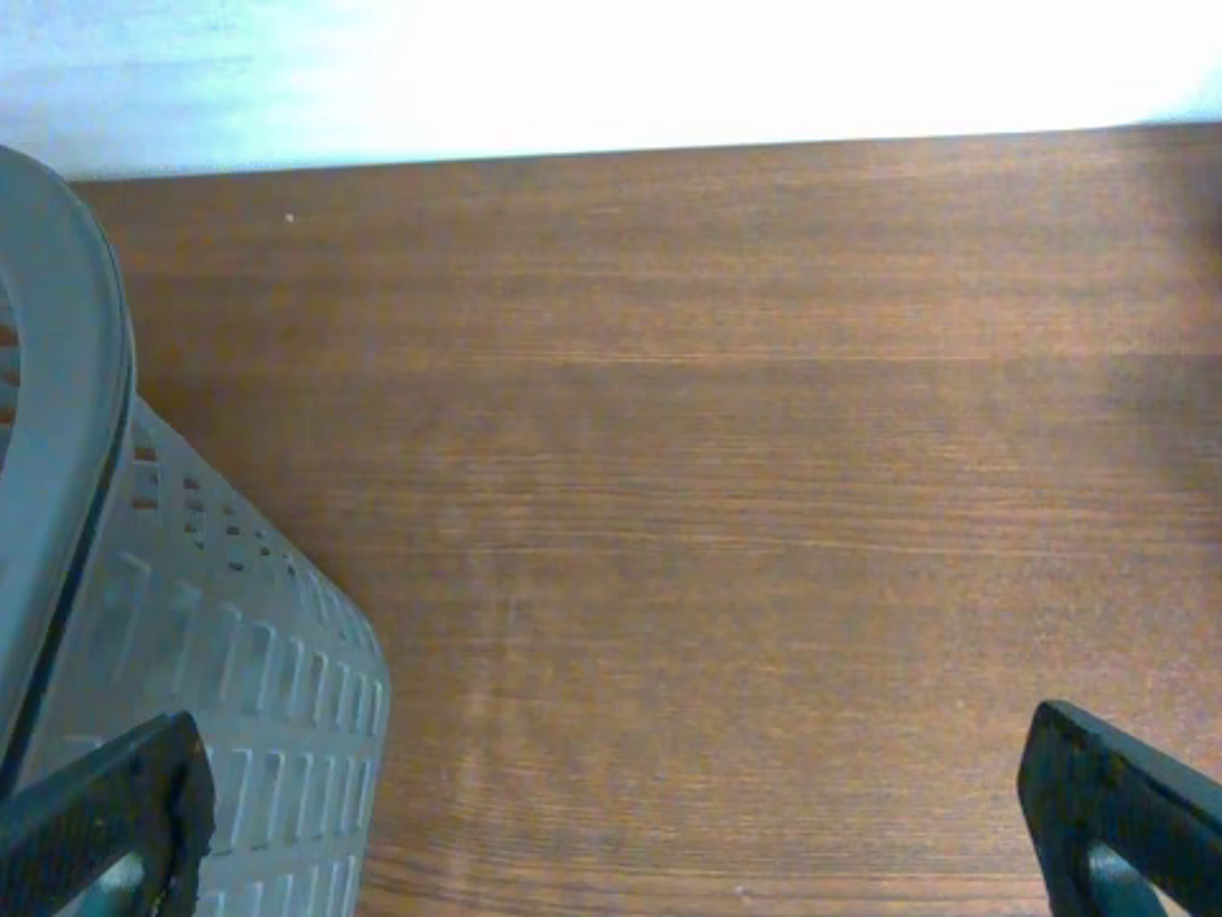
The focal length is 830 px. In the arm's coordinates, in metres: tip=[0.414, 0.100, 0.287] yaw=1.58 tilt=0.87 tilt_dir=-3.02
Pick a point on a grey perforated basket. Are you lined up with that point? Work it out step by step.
Grey perforated basket: pixel (54, 587)
Where the gripper would land if lowered vertically: (704, 802)
Offset right in the image ~ -0.100 m
Offset up in the image ~ 0.028 m
Image right, in the arm's axes = (cos(yaw), sin(yaw)) = (cos(1.58), sin(1.58)) = (-0.009, 1.000)
Image up, in the arm's axes = (-sin(yaw), cos(yaw)) = (-1.000, -0.009)
Move = offset right * image right + offset up * image up = -0.100 * (-0.009, 1.000) + 0.028 * (-1.000, -0.009) = (-0.027, -0.100) m
New position = tip + move = (0.414, 0.100) + (-0.027, -0.100) = (0.387, 0.000) m
Distance to move = sqrt((-0.027)**2 + (-0.100)**2) = 0.104 m
Lined up (within 0.02 m)? 0.104 >= 0.02, so no
